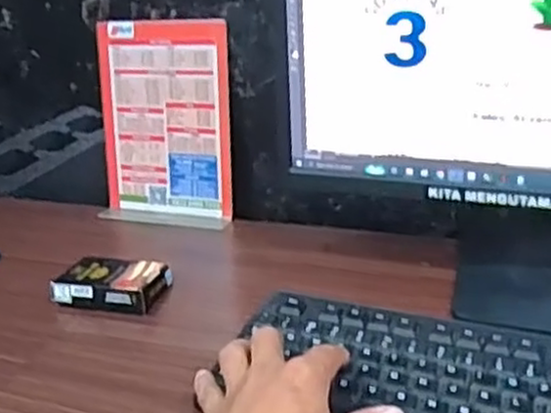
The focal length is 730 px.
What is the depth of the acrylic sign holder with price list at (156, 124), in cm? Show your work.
Endpoints: (161, 20), (167, 224)
Real span ≈ 21.8 cm
Span in pixels = √((167 - 161)² + (224 - 20)²) = 204 px
Depth = focal length · real span / span in pixels = 730 · 21.8 / 204 = 78.0 cm
